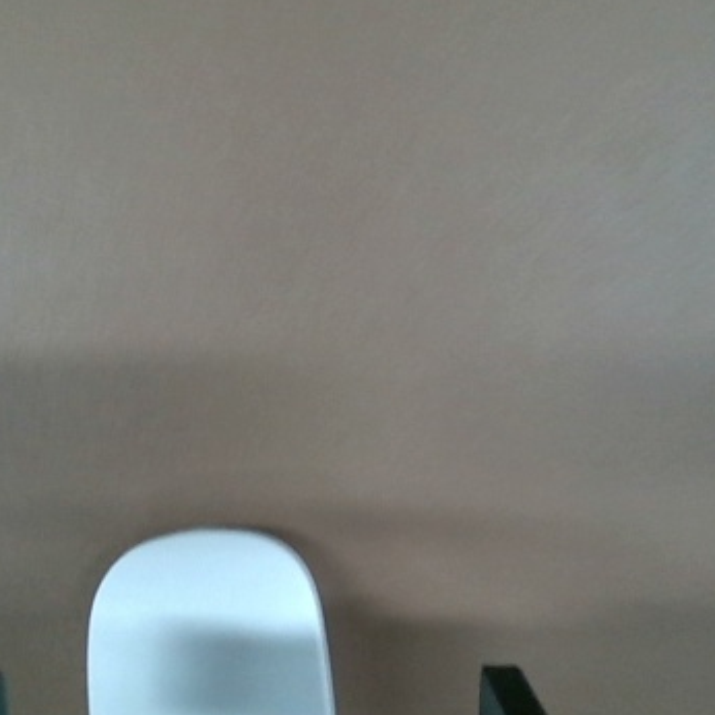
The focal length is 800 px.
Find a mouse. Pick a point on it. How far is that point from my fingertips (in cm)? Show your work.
Where the fingertips would meet: at (247, 685), depth: about 16.4 cm
Mouse: at (205, 658), depth: about 19.4 cm
Forward = object depth - fingertip depth = 19.4 - 16.4 = 3.0 cm
Right of the fingertips: about -1.2 cm
Down from the fingertips: about 0.4 cm
Straight-line distance = sqrt(forward^2 + right^2 + down^2) = sqrt(3.0^2 + (-1.2)^2 + 0.4^2) = 3.3 cm
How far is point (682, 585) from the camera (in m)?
0.192
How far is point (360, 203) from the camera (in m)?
0.188
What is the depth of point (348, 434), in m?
0.194
